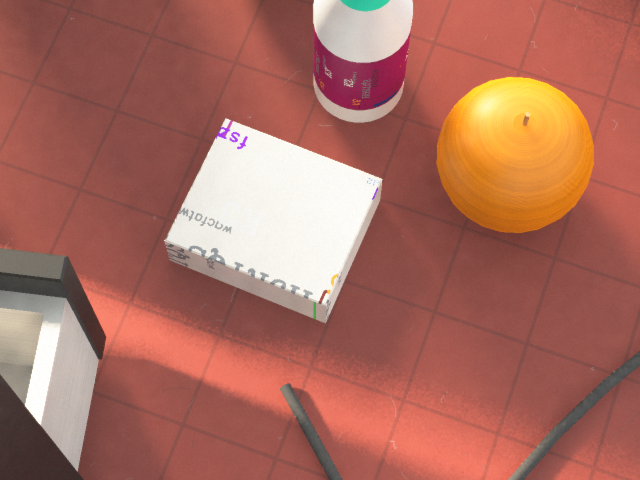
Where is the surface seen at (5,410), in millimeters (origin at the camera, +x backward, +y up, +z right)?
(-460, -57, -105)

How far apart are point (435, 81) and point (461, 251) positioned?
0.10 m

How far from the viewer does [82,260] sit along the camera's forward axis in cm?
71.8

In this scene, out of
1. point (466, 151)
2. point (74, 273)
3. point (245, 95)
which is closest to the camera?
point (74, 273)

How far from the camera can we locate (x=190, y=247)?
68.9 centimetres

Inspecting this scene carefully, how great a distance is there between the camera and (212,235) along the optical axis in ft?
2.27

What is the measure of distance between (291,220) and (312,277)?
0.106ft

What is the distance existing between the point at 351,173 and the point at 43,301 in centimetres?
18.3

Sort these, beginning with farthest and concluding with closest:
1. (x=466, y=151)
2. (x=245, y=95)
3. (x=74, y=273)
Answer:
1. (x=245, y=95)
2. (x=466, y=151)
3. (x=74, y=273)

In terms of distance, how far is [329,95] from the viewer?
0.73 metres

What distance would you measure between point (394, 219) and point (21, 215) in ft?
0.65

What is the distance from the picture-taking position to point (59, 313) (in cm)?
59.6

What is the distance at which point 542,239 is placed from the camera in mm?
723

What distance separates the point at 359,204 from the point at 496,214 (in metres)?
0.07

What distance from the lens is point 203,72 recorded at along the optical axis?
2.485 feet

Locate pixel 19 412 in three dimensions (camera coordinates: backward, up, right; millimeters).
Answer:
(-479, -60, -105)

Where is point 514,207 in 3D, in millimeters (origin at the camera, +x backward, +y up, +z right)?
(-672, 16, 95)

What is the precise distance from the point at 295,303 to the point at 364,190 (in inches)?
2.65

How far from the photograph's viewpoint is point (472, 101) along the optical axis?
2.239 feet

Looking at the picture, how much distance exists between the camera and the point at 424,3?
2.539 ft

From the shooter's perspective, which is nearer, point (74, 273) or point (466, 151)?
point (74, 273)

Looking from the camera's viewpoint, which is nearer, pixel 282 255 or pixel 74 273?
pixel 74 273
